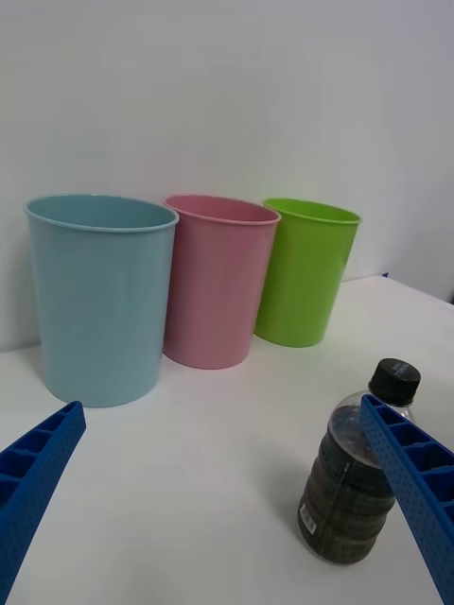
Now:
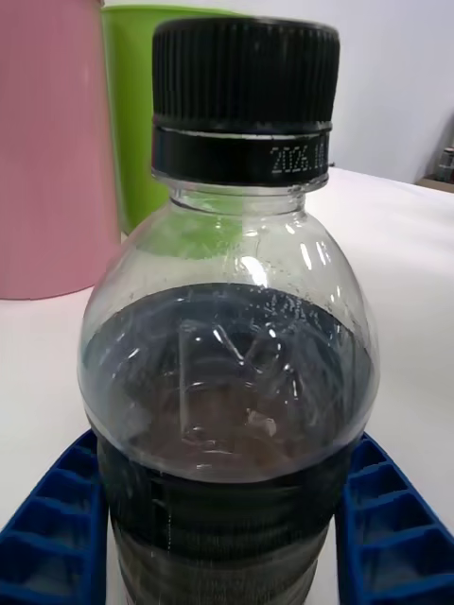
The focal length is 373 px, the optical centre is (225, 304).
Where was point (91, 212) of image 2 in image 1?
[248, 324]
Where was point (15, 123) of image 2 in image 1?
[232, 283]
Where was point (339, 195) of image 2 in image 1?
[391, 308]
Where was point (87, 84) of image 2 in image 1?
[266, 261]
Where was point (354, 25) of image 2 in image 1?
[415, 182]
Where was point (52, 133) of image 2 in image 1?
[246, 287]
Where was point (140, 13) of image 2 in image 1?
[295, 219]
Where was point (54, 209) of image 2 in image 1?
[234, 323]
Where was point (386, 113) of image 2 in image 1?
[434, 238]
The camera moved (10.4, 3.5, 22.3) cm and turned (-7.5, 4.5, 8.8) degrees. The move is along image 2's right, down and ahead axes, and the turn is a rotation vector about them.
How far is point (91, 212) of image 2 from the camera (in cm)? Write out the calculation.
In image 1: (248, 324)
Lens distortion: small
Without the rotation = (248, 324) rotated by (7.5, -4.5, -8.8) degrees = (218, 274)
Disparity in x = 218 - 91 = 127 px
Pixels from centre = 218 - 225 = -7 px
Depth = (focal length * move right - pixels from centre * move ahead) / disparity = (373 * 10.4 - (-7) * 22.3) / 127 = (3879.2 - (-156.1)) / 127 = 4035.3 / 127 = 31.8 cm
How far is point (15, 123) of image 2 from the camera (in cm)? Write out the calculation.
In image 1: (232, 283)
Lens distortion: small
Without the rotation = (232, 283) rotated by (7.5, -4.5, -8.8) degrees = (195, 235)
Disparity in x = 195 - 15 = 180 px
Pixels from centre = 195 - 225 = -30 px
Depth = (focal length * move right - pixels from centre * move ahead) / disparity = (373 * 10.4 - (-30) * 22.3) / 180 = (3879.2 - (-669)) / 180 = 4548.2 / 180 = 25.3 cm
